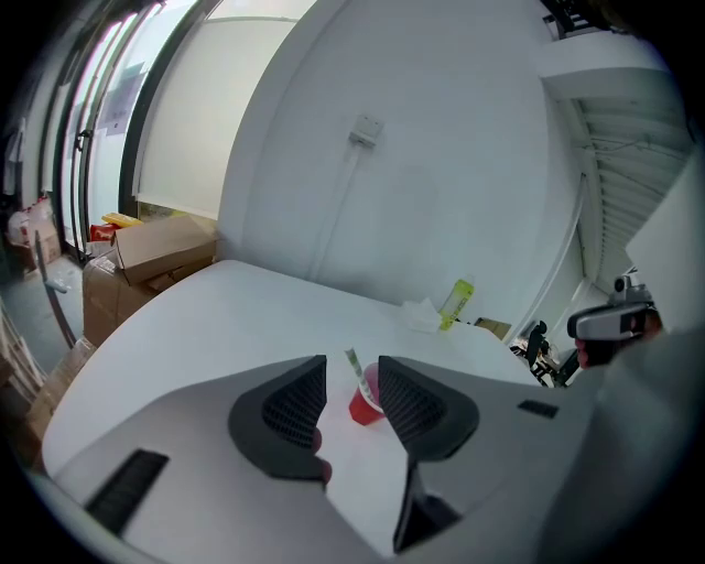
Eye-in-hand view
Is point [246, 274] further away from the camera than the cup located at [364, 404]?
yes
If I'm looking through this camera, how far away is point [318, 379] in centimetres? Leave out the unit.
9.8
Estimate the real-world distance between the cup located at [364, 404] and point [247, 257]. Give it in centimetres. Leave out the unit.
54.1
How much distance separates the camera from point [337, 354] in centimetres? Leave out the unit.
29.5
